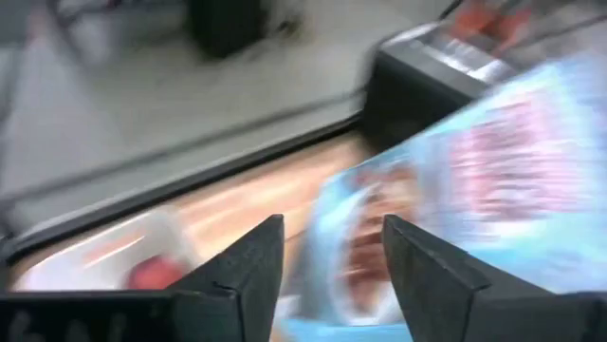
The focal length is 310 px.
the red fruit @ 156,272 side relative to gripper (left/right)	left
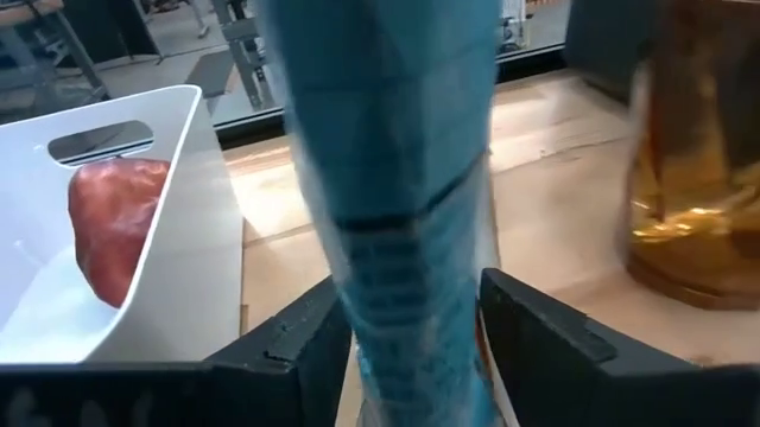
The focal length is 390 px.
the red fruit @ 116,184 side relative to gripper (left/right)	left
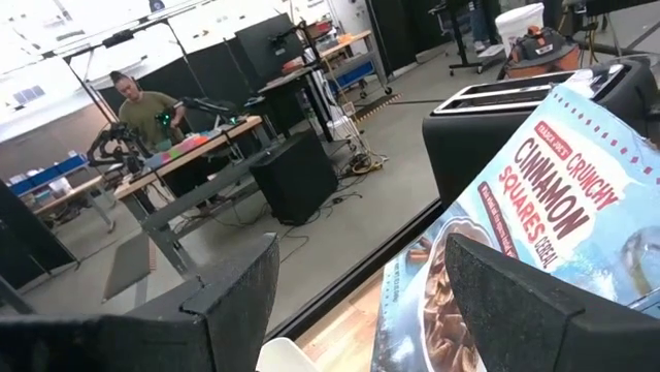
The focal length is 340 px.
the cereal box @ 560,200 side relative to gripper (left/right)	right
